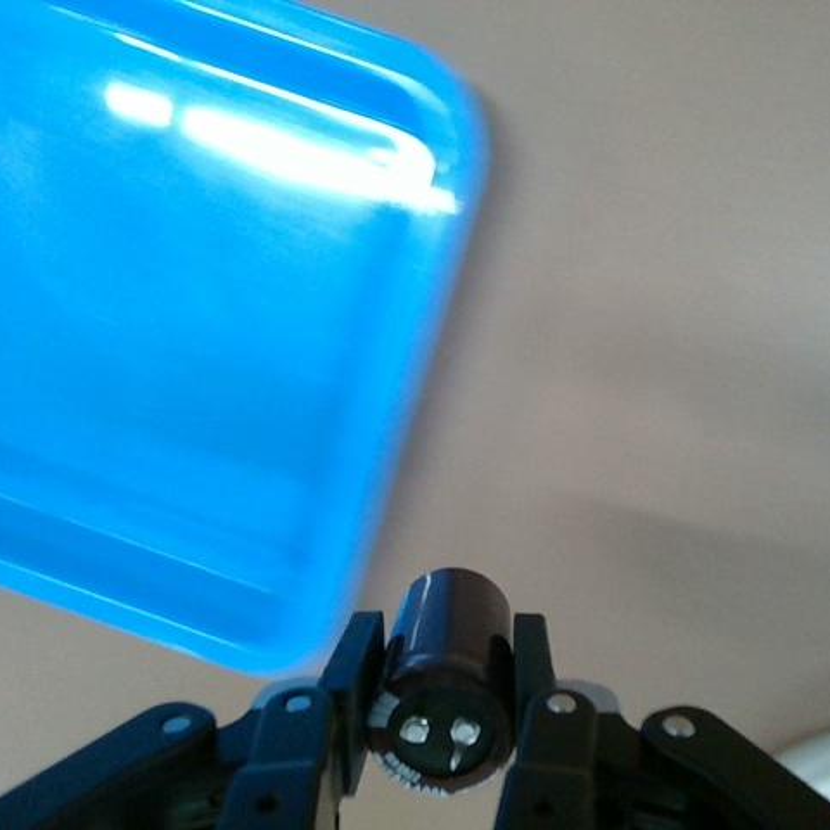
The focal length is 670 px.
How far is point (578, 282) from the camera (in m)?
0.27
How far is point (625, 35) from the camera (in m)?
0.24
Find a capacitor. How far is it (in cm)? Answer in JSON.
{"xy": [441, 709], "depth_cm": 12.6}
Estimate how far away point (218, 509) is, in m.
0.31
